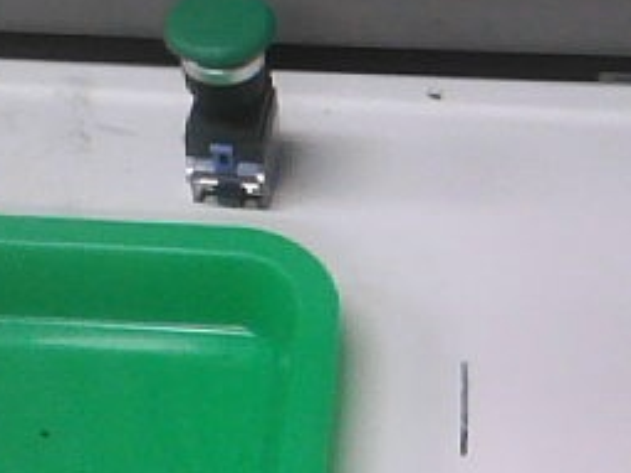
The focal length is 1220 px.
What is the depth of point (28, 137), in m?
0.478
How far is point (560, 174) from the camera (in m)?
0.473
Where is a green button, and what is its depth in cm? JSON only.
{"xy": [221, 26], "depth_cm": 40.8}
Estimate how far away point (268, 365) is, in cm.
41.1
